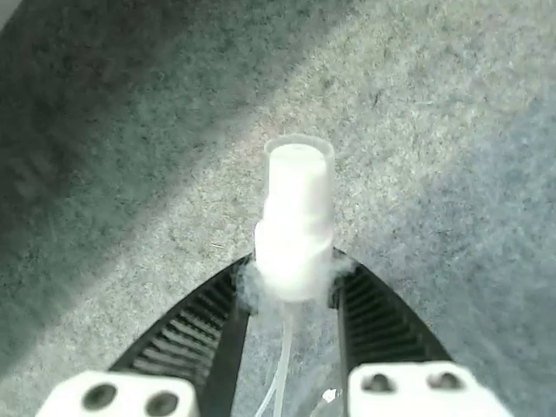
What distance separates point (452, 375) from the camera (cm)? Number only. 7.6
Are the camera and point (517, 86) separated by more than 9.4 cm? Yes.
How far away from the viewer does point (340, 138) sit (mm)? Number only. 219
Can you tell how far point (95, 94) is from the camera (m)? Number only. 0.253
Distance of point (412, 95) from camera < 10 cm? No.
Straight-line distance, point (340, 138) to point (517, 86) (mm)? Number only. 91
